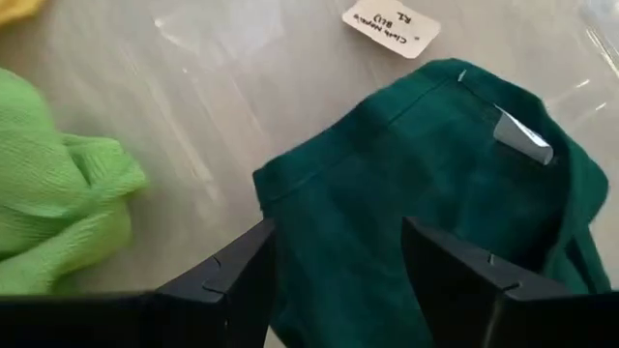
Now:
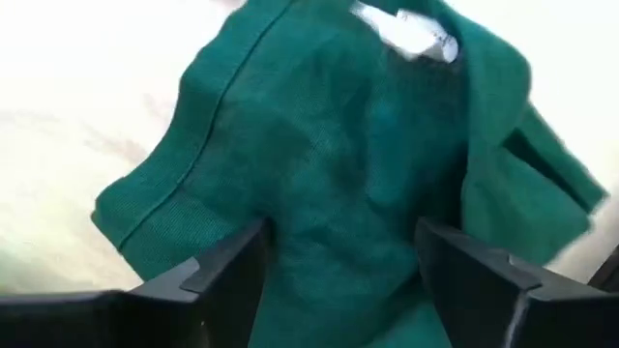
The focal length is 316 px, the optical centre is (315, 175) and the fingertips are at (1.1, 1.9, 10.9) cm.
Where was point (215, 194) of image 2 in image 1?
[348, 191]
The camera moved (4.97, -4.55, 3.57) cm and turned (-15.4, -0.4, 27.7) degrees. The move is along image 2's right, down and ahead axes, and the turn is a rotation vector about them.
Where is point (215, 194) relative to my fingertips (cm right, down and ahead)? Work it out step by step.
In image 1: (348, 191)
Lens distortion: small
Without the rotation = (348, 191) rotated by (15.4, 0.4, -27.7) degrees = (334, 90)
Disparity in x = 334 − 215 = 119 px
Pixels from centre = 334 − 315 = 19 px
Depth = (focal length × move right − pixels from centre × move ahead) / disparity = (316 × 4.97 − 19 × 3.57) / 119 = (1570.52 − 67.83) / 119 = 1502.69 / 119 = 12.6 cm
Right of the camera = (x − centre x) × depth / focal length = (215 − 315) × 12.6 / 316 = -4.0 cm
Down from the camera = (y − centre y) × depth / focal length = (194 − 175) × 12.6 / 316 = 0.8 cm
Offset = (right, down, depth) − fingertips = (-4.0, 0.8, 12.6) − (1.1, 1.9, 10.9) = (-5.1, -1.1, 1.7) cm
Is that point where the fingertips would close? no
